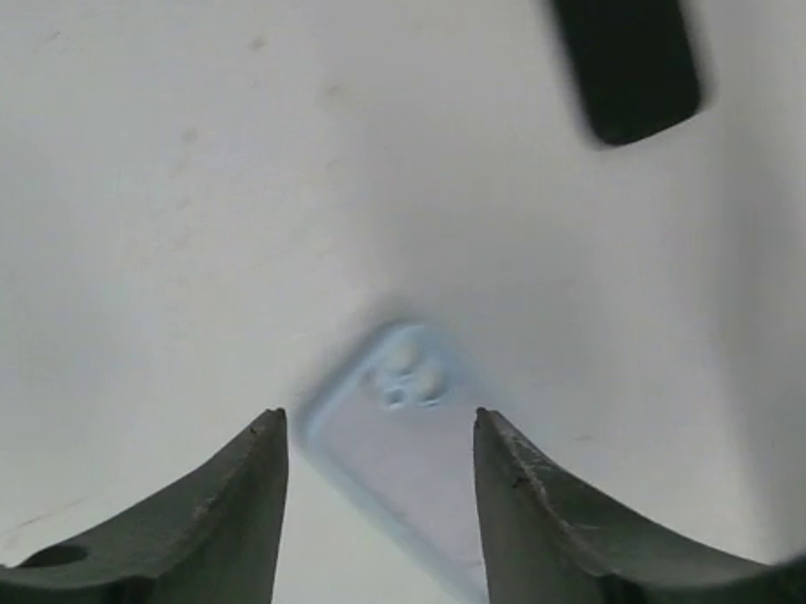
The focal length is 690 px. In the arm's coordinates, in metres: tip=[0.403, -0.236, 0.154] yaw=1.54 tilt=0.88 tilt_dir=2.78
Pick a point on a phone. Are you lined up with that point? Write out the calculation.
Phone: at (389, 419)
Going straight down, the gripper lands at: (249, 364)
Error right in the picture: about 0.063 m
Error up in the picture: about -0.028 m
Picture right, in the arm's axes = (cos(yaw), sin(yaw)) = (cos(1.54), sin(1.54)) = (0.031, 1.000)
Picture up, in the arm's axes = (-sin(yaw), cos(yaw)) = (-1.000, 0.031)
Move = error right * picture right + error up * picture up = 0.063 * (0.031, 1.000) + (-0.028) * (-1.000, 0.031) = (0.030, 0.062) m
Goal = tip + move = (0.403, -0.236) + (0.030, 0.062) = (0.433, -0.174) m
Length of the move = sqrt(0.030^2 + 0.062^2) = 0.069 m
Lined up (within 0.02 m)? 0.069 >= 0.02, so no
